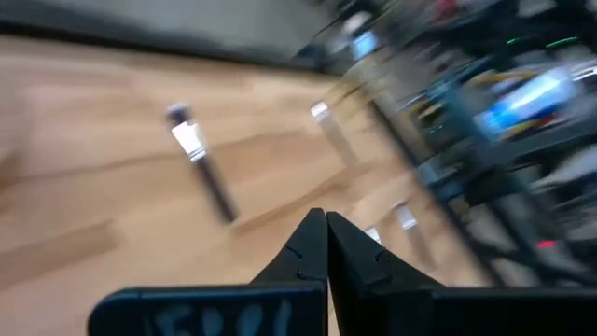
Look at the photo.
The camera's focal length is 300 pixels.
> So how far away from us is the surface at (227,87) in this picture? Round it.
About 35 centimeters
> So how far away from us is the surface at (167,90) in this picture? Round it.
About 29 centimeters
> So how far away from us is the surface at (373,262) in this picture? Round it.
About 7 centimeters
> So how far away from us is the surface at (169,59) in this picture? Round it.
About 31 centimeters
> So how far away from us is the surface at (376,128) in this picture? Round it.
About 53 centimeters
> So how far away from us is the surface at (153,193) in this picture? Round it.
About 23 centimeters
> More than 46 centimeters between the camera and the surface at (55,172)? Reply YES or NO.
NO
> How far does the surface at (373,262) sit from the surface at (376,128)? Round it.
About 49 centimeters
